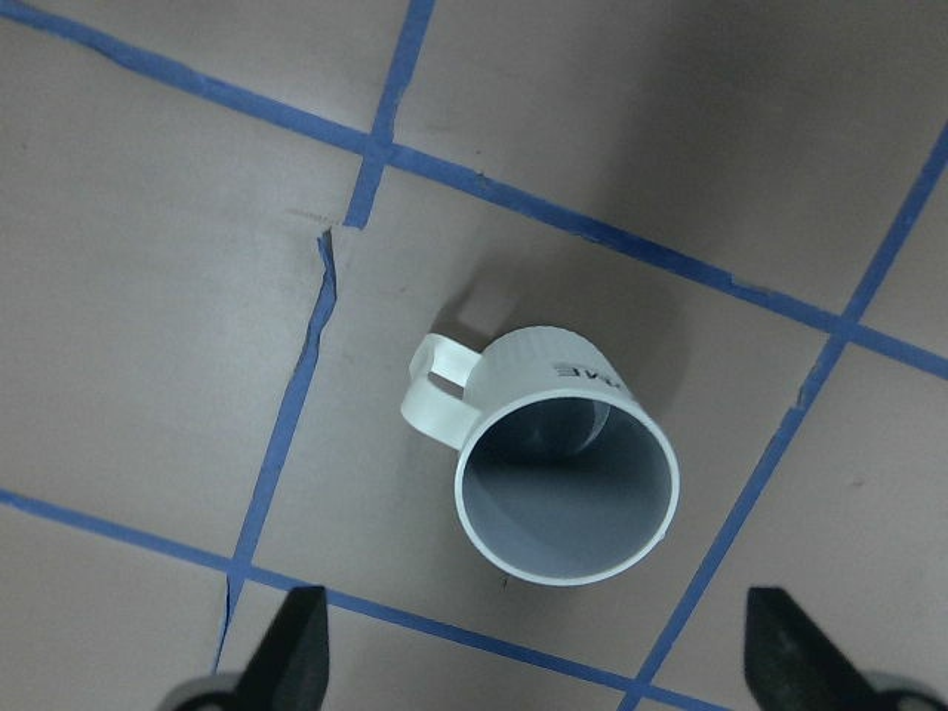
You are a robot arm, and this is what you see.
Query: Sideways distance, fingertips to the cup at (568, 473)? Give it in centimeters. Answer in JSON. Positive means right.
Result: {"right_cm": 3.1}
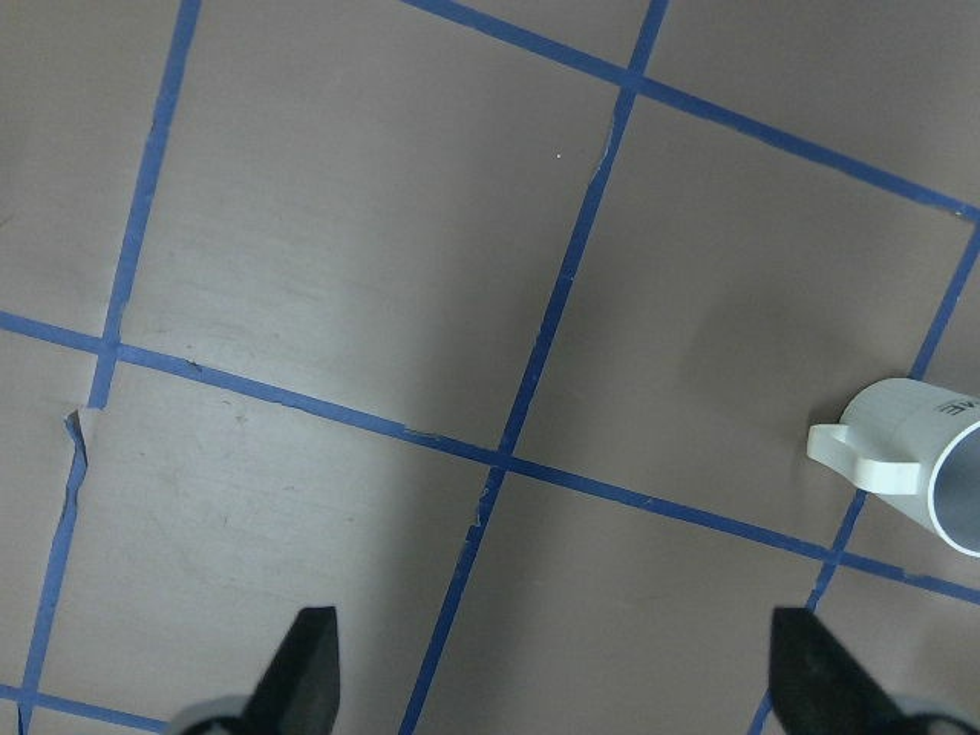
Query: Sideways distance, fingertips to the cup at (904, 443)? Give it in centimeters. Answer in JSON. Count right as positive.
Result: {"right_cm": 22.1}
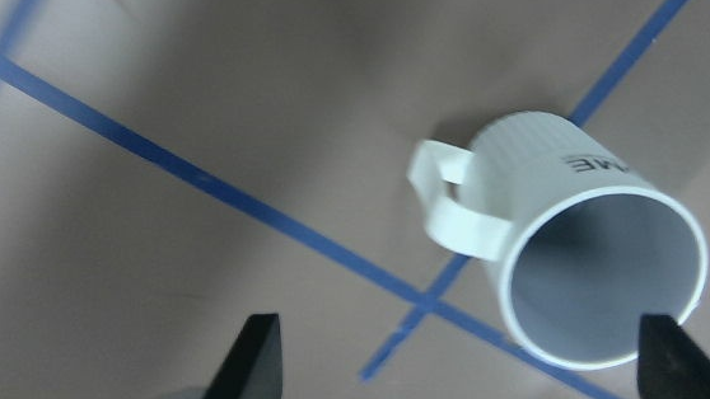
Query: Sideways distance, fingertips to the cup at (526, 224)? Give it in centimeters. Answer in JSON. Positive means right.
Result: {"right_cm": 3.7}
